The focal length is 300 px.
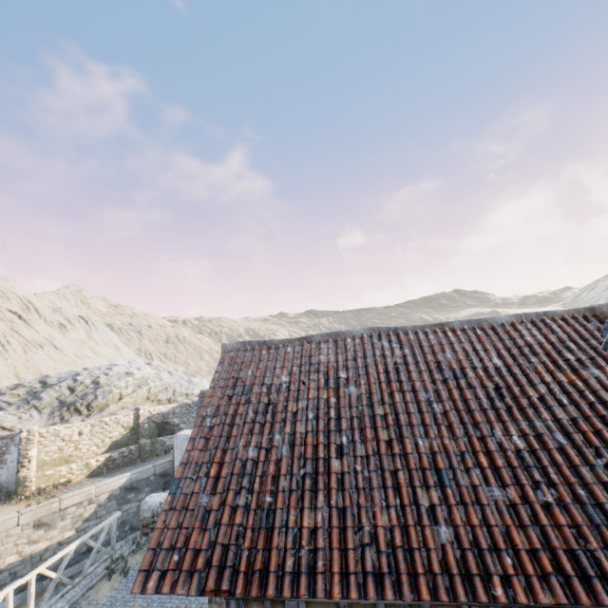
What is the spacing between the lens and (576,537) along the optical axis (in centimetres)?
339

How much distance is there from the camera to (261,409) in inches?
217

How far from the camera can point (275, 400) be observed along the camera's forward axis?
5672 mm

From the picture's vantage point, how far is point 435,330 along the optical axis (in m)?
6.35

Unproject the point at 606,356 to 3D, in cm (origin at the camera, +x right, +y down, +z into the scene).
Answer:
(508, 89, 511)

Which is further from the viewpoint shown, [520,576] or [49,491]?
[49,491]

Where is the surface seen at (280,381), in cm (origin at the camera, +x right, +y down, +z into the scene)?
(-46, 153, 600)

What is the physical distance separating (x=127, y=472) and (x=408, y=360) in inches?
722

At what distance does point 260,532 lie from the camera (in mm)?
3920

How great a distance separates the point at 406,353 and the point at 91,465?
66.0 feet

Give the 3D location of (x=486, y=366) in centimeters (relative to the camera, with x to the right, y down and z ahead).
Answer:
(325, 110, 539)

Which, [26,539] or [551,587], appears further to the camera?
[26,539]

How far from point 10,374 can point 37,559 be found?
41.8 meters

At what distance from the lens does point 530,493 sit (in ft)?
12.3

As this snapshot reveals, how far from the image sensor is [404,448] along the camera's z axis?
4484 millimetres

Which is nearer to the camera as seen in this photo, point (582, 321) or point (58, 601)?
point (582, 321)

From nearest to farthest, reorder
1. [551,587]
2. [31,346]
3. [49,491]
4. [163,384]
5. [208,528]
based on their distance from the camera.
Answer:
[551,587] → [208,528] → [49,491] → [163,384] → [31,346]

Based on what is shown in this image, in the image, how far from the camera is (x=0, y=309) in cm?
5562

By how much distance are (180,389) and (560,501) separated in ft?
101

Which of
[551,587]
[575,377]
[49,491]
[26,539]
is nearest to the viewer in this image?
[551,587]

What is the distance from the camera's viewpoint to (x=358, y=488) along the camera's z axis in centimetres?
414

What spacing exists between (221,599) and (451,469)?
3301 mm

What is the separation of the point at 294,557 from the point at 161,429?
2168cm
